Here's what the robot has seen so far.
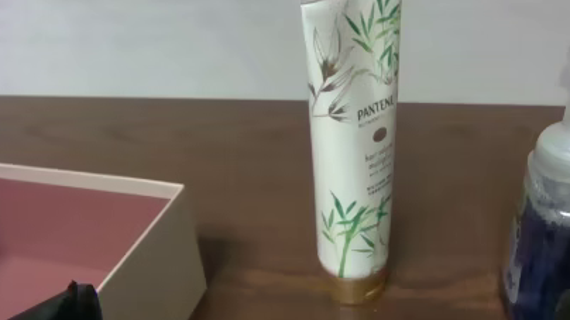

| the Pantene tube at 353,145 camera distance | 25.2 centimeters |
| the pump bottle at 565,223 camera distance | 23.0 centimeters |
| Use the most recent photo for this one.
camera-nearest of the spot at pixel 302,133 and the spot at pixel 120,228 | the spot at pixel 120,228 |
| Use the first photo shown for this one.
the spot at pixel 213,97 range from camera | 65.2 centimeters |
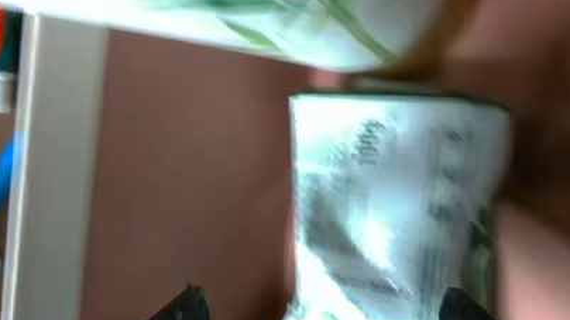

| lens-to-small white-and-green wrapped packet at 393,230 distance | 10.8 centimeters |
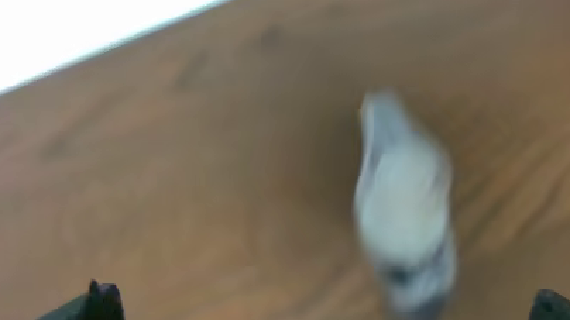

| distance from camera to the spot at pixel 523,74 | 37.3 centimeters |
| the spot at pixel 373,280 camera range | 32.3 centimeters |
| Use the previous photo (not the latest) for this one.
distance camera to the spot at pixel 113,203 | 10.2 centimeters |
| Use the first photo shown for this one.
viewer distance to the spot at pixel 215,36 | 60.3 centimeters |
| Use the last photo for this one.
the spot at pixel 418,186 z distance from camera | 18.4 centimeters |
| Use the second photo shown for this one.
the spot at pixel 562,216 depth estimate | 11.2 centimeters |
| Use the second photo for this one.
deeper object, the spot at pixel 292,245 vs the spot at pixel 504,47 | the spot at pixel 292,245 |
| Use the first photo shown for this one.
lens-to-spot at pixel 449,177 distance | 44.1 centimeters |
